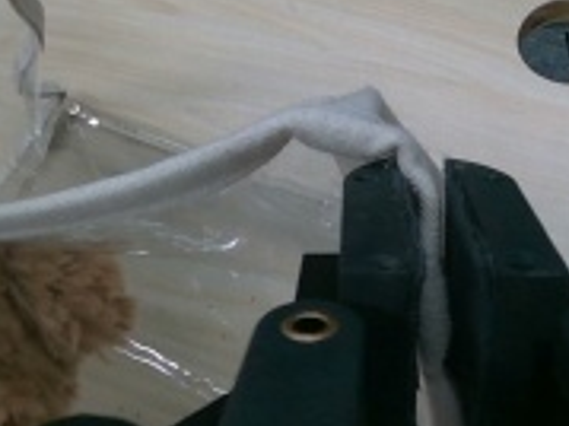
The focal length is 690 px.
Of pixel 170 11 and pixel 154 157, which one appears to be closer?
pixel 154 157

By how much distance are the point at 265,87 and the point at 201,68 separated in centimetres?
4.0

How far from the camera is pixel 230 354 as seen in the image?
0.973ft

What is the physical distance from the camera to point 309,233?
30.7 centimetres

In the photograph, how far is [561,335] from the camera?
0.070 m

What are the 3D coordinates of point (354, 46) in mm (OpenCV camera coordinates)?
(36, -85, 344)

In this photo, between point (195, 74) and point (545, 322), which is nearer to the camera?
point (545, 322)

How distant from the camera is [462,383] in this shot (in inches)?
3.42

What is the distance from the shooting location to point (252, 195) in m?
0.320

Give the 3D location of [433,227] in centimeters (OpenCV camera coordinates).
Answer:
(2.2, 0.2, 10.1)

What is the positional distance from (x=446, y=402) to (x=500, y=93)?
0.246 metres

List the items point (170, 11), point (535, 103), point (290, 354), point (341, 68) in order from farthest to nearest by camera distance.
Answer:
point (170, 11) → point (341, 68) → point (535, 103) → point (290, 354)

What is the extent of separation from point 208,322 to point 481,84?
165 millimetres

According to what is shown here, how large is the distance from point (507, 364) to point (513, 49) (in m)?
0.272

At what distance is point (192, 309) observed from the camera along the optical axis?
311 millimetres

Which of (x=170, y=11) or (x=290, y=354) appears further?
(x=170, y=11)

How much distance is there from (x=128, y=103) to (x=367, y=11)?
0.133 meters

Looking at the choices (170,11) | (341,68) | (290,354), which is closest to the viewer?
(290,354)

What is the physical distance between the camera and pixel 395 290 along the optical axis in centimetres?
7.8

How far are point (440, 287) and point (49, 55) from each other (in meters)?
0.355

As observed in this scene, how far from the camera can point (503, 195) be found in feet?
0.302

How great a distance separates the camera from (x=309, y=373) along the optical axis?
0.214 feet

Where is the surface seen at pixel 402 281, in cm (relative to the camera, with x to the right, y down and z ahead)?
(1.3, 0.8, 7.8)
